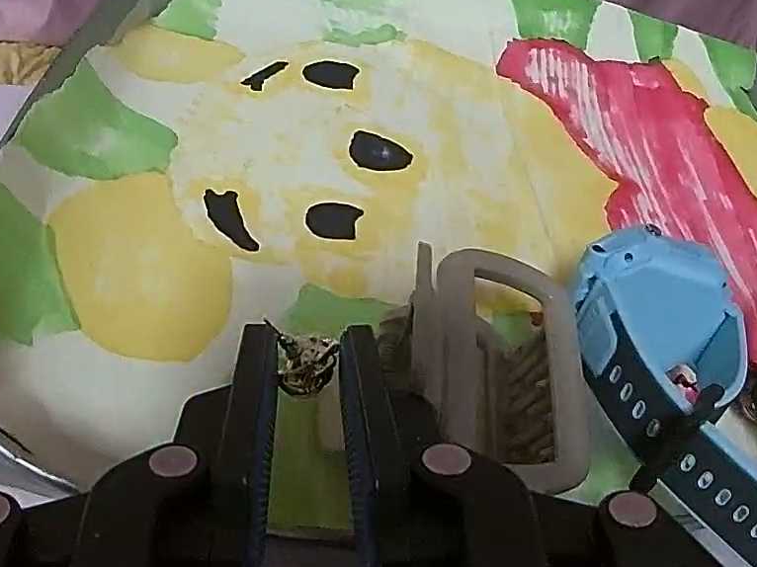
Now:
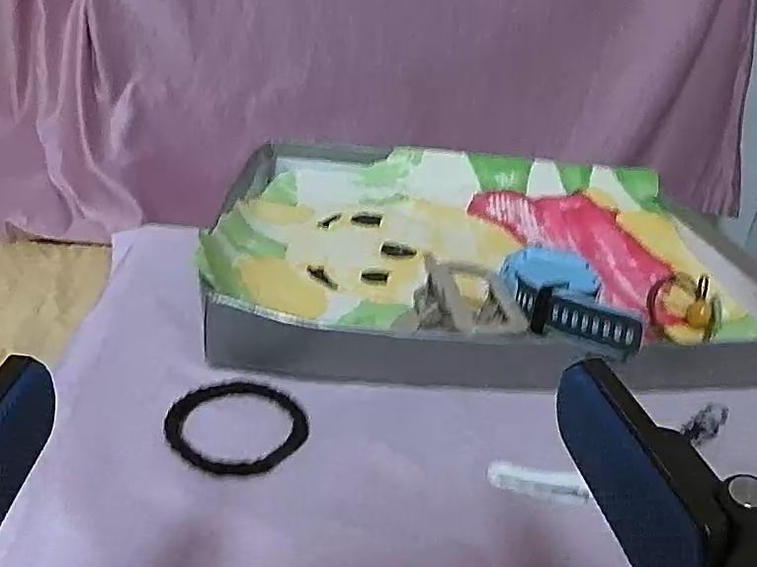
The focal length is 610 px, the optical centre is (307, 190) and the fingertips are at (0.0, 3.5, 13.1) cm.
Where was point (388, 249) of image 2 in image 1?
[364, 147]
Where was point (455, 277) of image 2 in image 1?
[476, 283]
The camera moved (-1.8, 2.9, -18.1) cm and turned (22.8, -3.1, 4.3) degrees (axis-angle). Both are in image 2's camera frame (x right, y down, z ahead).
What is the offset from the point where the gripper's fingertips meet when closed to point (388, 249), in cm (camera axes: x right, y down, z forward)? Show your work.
Match in image 1: (364, 147)
Lens distortion: small
With the camera's turn undone = (364, 147) rotated by (-22.8, 3.1, -4.3) degrees = (408, 392)
Parallax in y = 392 − 249 = 143 px
Pixels from centre = 392 − 190 = 202 px
Depth = (focal length × move down − pixels from centre × move ahead) ÷ parallax = (610 × 2.9 − 202 × (-18.1)) ÷ 143 = (1769 − (-3656.2)) ÷ 143 = 5425.2 ÷ 143 = 37.9 cm
Right of the camera = (x − centre x) × depth ÷ focal length = (388 − 307) × 37.9 ÷ 610 = 5.0 cm
Down from the camera = (y − centre y) × depth ÷ focal length = (249 − 190) × 37.9 ÷ 610 = 3.7 cm
From the fingertips = (right, down, depth) − fingertips = (5.0, 3.7, 37.9) − (0.0, 3.5, 13.1) = (5.0, 0.2, 24.8) cm
Between the fingers? no
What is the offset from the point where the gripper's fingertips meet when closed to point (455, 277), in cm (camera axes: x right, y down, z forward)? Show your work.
Match in image 1: (476, 283)
Lens distortion: small
With the camera's turn undone = (476, 283) rotated by (-22.8, 3.1, -4.3) degrees = (560, 550)
Parallax in y = 550 − 277 = 273 px
Pixels from centre = 550 − 190 = 360 px
Depth = (focal length × move down − pixels from centre × move ahead) ÷ parallax = (610 × 2.9 − 360 × (-18.1)) ÷ 273 = (1769 − (-6516)) ÷ 273 = 8285 ÷ 273 = 30.3 cm
Right of the camera ≈ 7.6 cm
Down from the camera ≈ 4.4 cm
From the fingertips = (right, down, depth) − fingertips = (7.6, 4.4, 30.3) − (0.0, 3.5, 13.1) = (7.6, 0.9, 17.2) cm
Between the fingers? no
